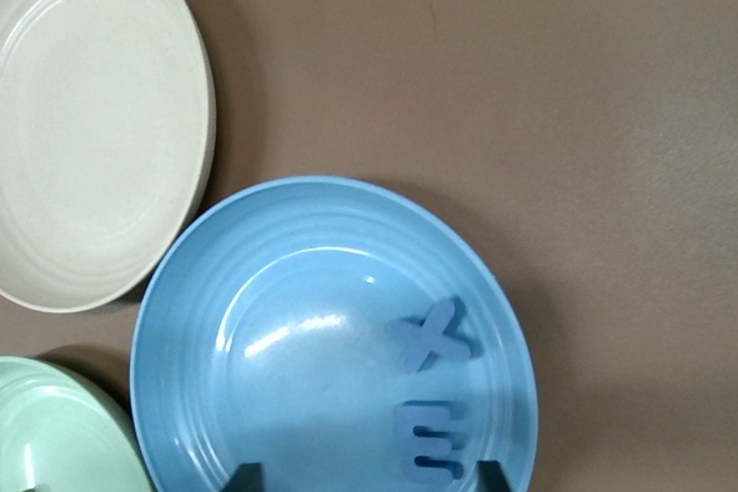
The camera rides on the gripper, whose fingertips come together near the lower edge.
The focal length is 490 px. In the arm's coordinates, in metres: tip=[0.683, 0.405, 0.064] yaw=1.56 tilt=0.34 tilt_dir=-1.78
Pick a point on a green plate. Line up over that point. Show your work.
Green plate: at (68, 442)
Where the gripper would land: (418, 428)
Offset right in the image ≈ -0.229 m
Offset up in the image ≈ -0.033 m
Image right, in the arm's axes = (cos(yaw), sin(yaw)) = (cos(1.56), sin(1.56)) = (0.011, 1.000)
Image up, in the arm's axes = (-sin(yaw), cos(yaw)) = (-1.000, 0.011)
Move = offset right · image right + offset up · image up = -0.229 · (0.011, 1.000) + (-0.033) · (-1.000, 0.011) = (0.030, -0.229) m
Target = tip + move = (0.683, 0.405) + (0.030, -0.229) = (0.713, 0.176) m
Distance to move = √(0.030² + (-0.229)²) = 0.231 m
Lined up to begin with (within 0.02 m)? 0.231 ≥ 0.02, so no
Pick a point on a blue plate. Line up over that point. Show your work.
Blue plate: at (270, 359)
Where the gripper would land: (418, 428)
Offset right in the image ≈ -0.077 m
Offset up in the image ≈ 0.027 m
Image right, in the arm's axes = (cos(yaw), sin(yaw)) = (cos(1.56), sin(1.56)) = (0.011, 1.000)
Image up, in the arm's axes = (-sin(yaw), cos(yaw)) = (-1.000, 0.011)
Move = offset right · image right + offset up · image up = -0.077 · (0.011, 1.000) + 0.027 · (-1.000, 0.011) = (-0.028, -0.077) m
Target = tip + move = (0.683, 0.405) + (-0.028, -0.077) = (0.655, 0.328) m
Distance to move = √((-0.028)² + (-0.077)²) = 0.082 m
Lined up to begin with (within 0.02 m)? 0.082 ≥ 0.02, so no
